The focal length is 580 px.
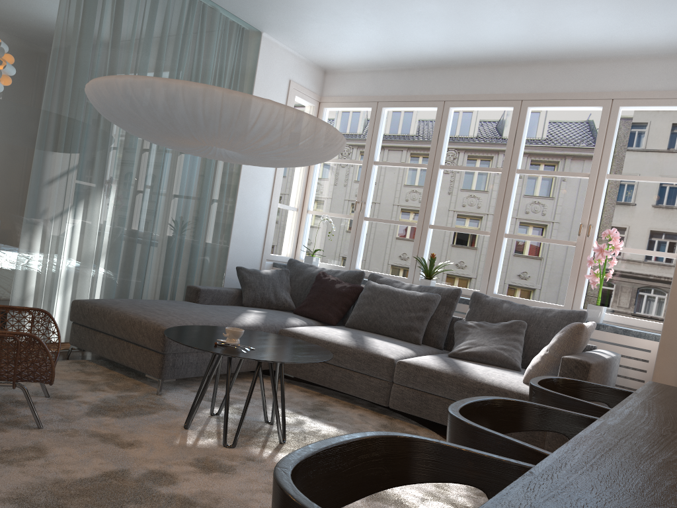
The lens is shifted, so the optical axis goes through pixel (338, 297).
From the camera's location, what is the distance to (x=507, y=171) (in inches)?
190

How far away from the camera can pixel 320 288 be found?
4.84 m

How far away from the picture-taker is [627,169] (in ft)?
177

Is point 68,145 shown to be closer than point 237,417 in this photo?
No

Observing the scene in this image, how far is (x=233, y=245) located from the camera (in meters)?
5.28

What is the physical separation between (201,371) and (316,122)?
65.9 inches

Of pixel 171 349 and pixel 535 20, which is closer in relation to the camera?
pixel 171 349

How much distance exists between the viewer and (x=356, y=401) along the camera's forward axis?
4010 millimetres

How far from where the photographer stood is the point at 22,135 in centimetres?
362

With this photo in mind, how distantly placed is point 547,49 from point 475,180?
59406 mm

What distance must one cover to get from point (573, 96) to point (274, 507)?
4618 mm

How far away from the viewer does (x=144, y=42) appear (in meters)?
4.19

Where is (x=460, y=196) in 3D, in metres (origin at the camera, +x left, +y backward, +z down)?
(-13.01, -62.36, -10.86)

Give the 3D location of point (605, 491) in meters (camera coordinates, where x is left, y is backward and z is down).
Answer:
(-0.41, -0.91, 0.30)

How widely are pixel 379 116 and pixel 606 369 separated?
3.23 meters

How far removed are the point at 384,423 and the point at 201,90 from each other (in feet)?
7.02

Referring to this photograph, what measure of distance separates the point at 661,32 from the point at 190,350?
3.70m

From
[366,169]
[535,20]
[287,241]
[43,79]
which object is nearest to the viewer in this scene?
[43,79]

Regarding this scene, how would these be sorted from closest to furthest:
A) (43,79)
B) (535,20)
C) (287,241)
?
(43,79) < (535,20) < (287,241)

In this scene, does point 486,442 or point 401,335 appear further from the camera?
point 401,335

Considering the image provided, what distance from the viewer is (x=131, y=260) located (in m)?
4.42

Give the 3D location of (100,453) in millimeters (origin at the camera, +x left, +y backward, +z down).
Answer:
(984, -2413, 641)

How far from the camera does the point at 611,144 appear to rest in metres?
4.38
